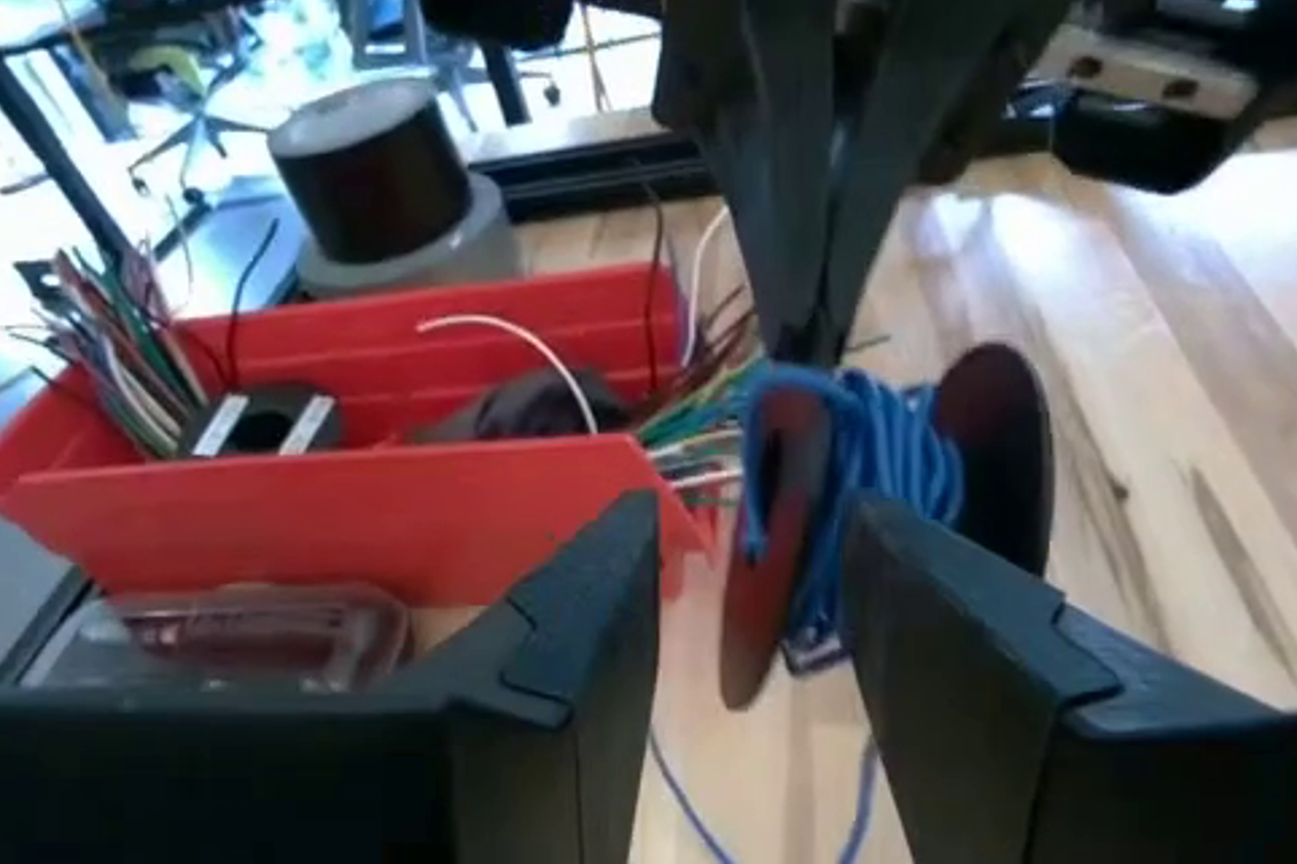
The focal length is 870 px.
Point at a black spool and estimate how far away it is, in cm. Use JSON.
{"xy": [361, 149], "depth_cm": 48.4}
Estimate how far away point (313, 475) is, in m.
0.306
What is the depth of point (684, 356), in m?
0.360
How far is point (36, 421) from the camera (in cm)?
37.4
